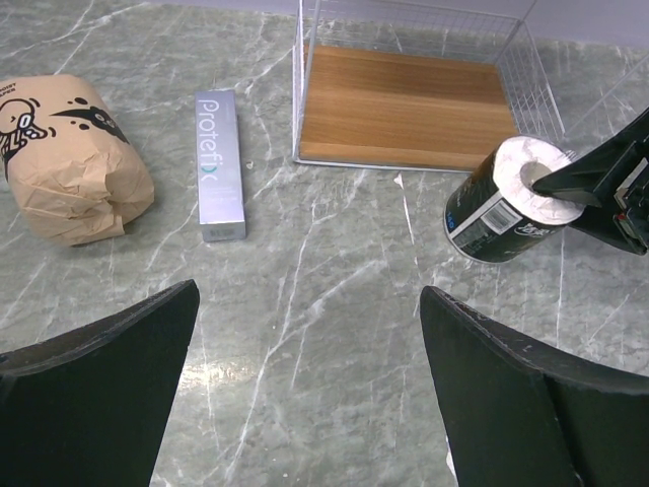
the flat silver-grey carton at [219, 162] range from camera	40.4cm.
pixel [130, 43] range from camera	50.6cm.
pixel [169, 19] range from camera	53.4cm.
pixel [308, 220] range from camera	43.5cm.
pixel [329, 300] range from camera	40.1cm.
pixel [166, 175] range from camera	43.3cm.
